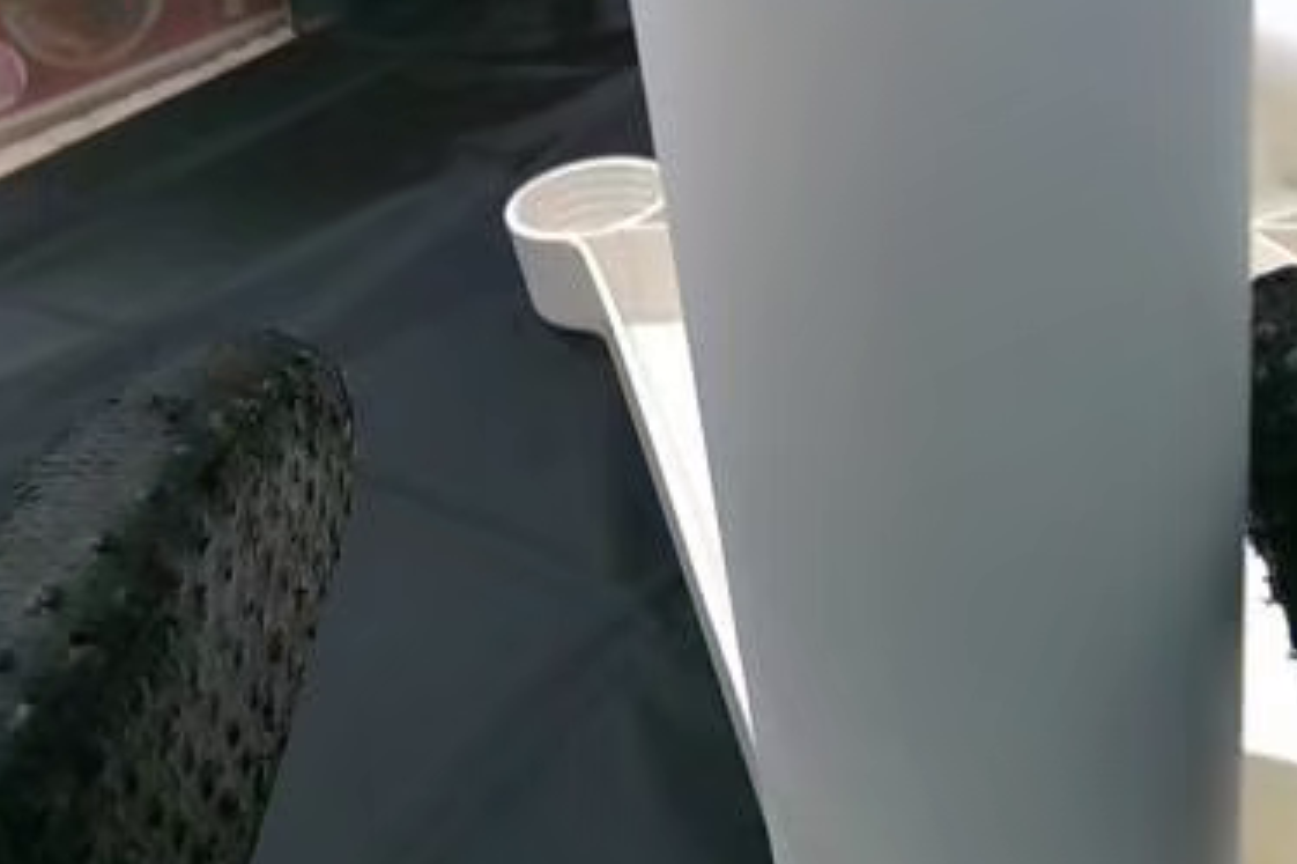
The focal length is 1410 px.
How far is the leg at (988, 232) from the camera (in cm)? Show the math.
Real size ≈ 3.0 cm
Edge pixels: (674, 232), (1246, 232)
Apparent size = 1246 - 674 = 572 px
Depth = focal length × real size / apparent size = 1410 × 3.0 / 572 = 7.4 cm
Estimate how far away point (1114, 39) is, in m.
0.066
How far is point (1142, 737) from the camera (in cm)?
8.0
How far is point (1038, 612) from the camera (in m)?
0.076
